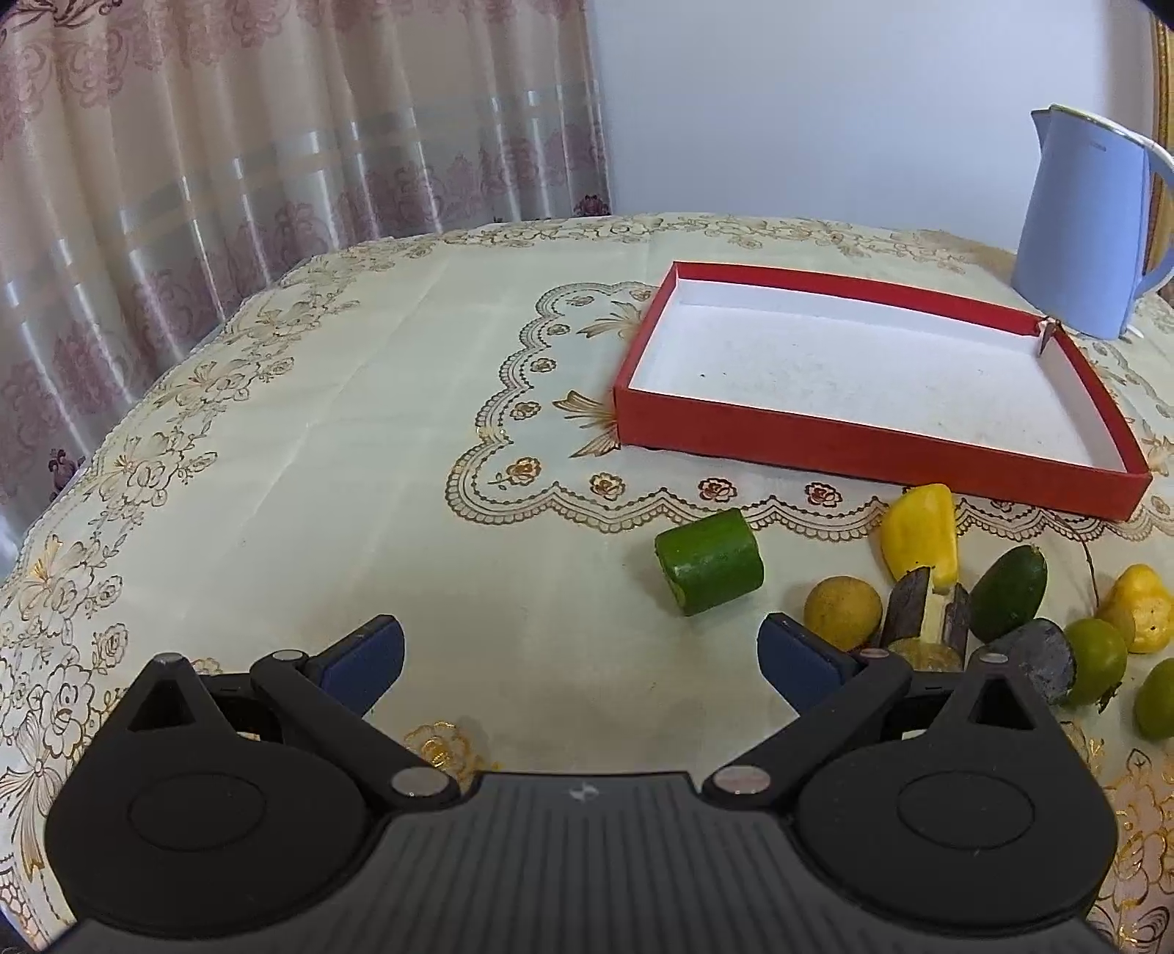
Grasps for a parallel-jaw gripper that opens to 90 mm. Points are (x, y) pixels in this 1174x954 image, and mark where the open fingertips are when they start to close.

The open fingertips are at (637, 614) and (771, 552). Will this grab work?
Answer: Yes

